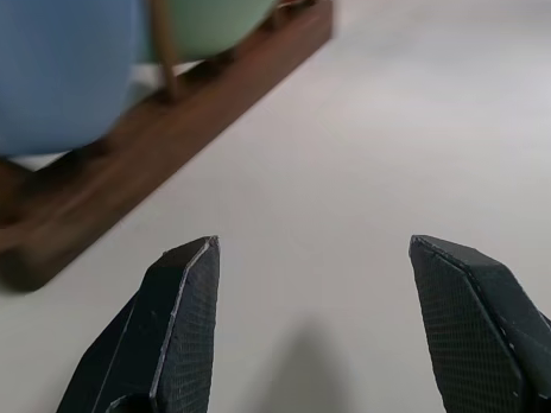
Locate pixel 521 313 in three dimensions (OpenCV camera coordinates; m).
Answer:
(0.036, 0.016, 0.069)

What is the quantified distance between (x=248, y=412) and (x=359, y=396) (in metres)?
0.026

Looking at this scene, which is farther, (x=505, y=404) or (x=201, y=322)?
(x=201, y=322)

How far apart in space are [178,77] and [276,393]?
0.435 feet

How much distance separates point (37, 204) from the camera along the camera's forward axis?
0.140 metres

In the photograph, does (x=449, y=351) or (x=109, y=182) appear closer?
(x=449, y=351)

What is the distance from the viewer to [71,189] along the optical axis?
14.6cm

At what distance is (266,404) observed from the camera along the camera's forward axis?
0.111 m

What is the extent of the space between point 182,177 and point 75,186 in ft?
0.139

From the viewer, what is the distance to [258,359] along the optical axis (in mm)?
120

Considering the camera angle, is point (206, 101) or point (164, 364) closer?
point (164, 364)

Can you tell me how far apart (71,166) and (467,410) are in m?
0.132

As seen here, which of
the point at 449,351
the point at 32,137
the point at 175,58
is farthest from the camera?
the point at 175,58

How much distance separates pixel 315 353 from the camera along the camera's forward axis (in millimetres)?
120

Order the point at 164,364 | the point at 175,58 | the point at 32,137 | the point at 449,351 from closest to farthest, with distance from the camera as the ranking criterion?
the point at 164,364 → the point at 449,351 → the point at 32,137 → the point at 175,58

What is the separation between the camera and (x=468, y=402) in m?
0.075

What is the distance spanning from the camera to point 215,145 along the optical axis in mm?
192

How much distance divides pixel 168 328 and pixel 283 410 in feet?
0.179

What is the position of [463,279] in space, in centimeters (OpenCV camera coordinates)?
(3.1, 1.2, 7.7)

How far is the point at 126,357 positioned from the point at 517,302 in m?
0.058

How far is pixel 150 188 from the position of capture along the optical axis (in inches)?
6.64

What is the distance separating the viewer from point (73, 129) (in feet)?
0.415

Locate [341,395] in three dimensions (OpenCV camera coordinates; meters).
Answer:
(0.016, 0.045, 0.111)
